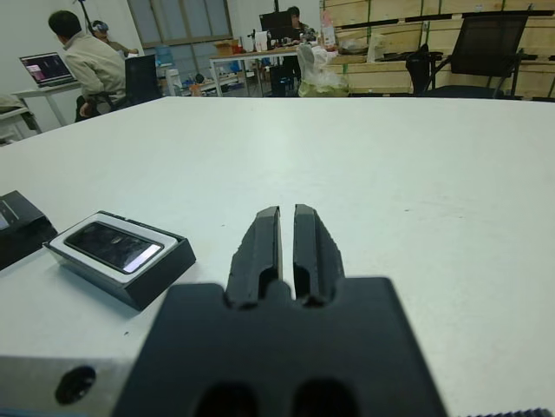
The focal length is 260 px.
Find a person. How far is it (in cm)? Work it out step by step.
Location: (88, 61)
Edges: (68, 65), (117, 52)
Apparent span = √((117 − 68)² + (65 − 52)²) = 51 px
Real span ≈ 35.9 cm
Distance from the camera = focal length × real span ÷ apparent span = 260 × 35.9 ÷ 51 = 183.0 cm
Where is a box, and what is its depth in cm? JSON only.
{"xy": [122, 252], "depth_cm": 17.6}
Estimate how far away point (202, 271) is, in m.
0.18
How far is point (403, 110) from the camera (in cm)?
45.3
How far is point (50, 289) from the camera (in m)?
0.18
